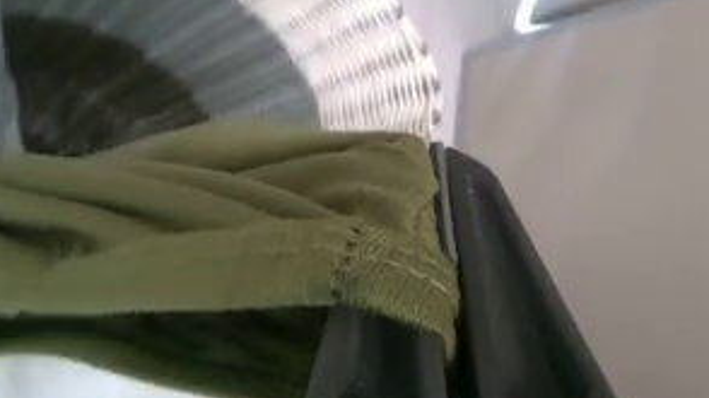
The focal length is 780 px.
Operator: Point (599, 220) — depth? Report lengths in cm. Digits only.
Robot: 118.2
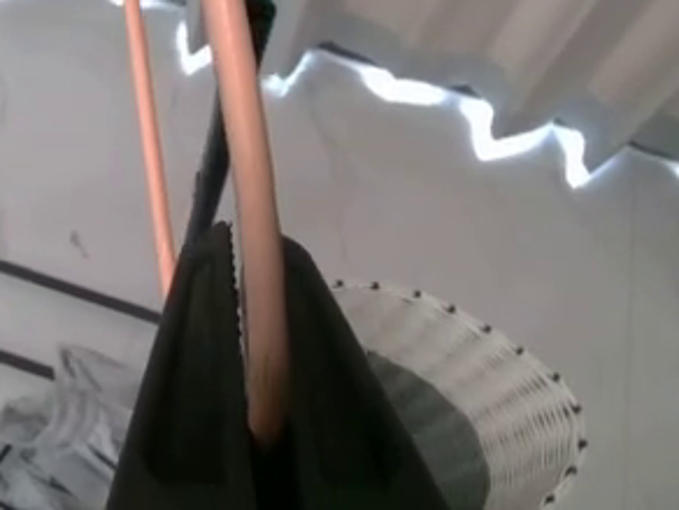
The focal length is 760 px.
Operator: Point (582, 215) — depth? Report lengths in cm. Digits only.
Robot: 152.9
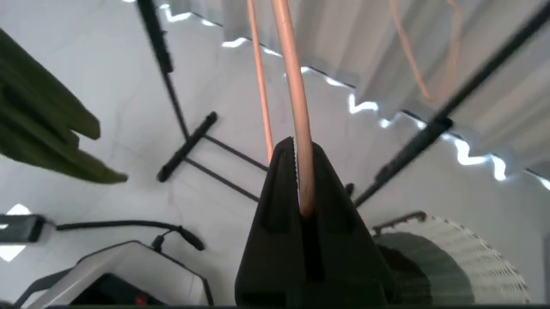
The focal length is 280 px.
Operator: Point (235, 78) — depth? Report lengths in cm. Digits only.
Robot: 147.7
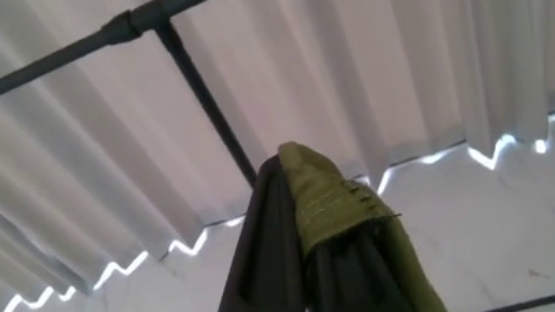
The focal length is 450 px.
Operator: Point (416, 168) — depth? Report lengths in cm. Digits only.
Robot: 170.9
